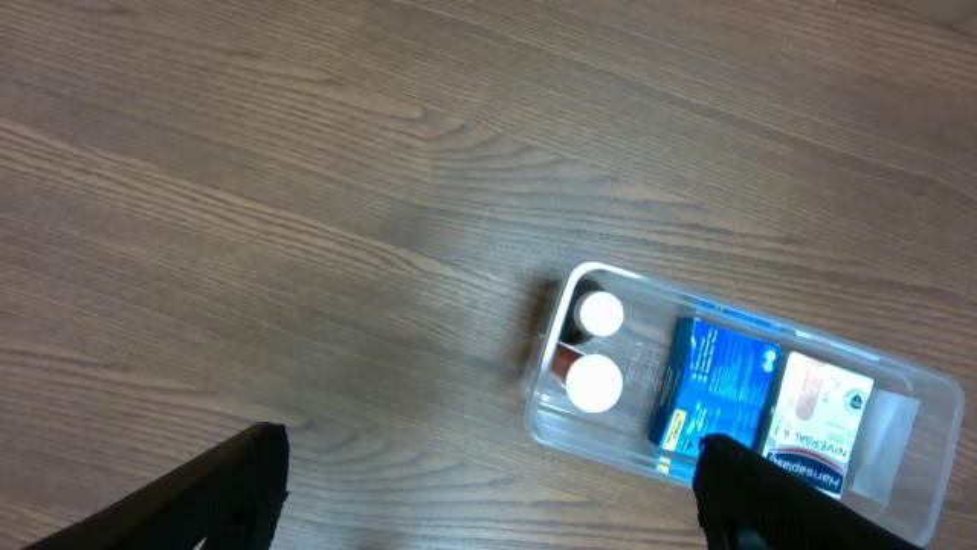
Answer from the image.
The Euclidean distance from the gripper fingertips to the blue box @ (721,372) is 38 cm.
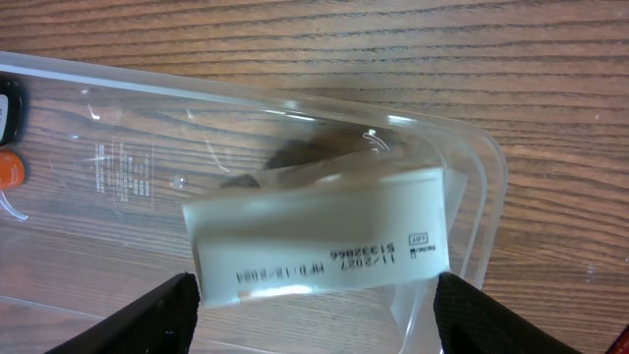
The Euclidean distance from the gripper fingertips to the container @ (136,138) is 18 cm.
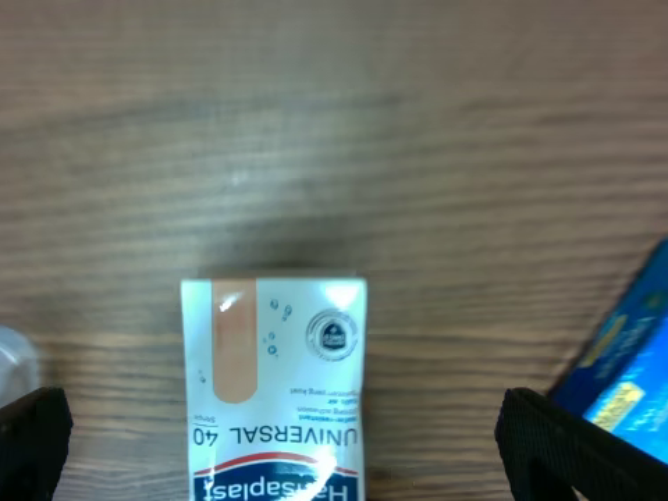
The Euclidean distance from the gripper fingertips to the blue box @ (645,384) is 20 cm.
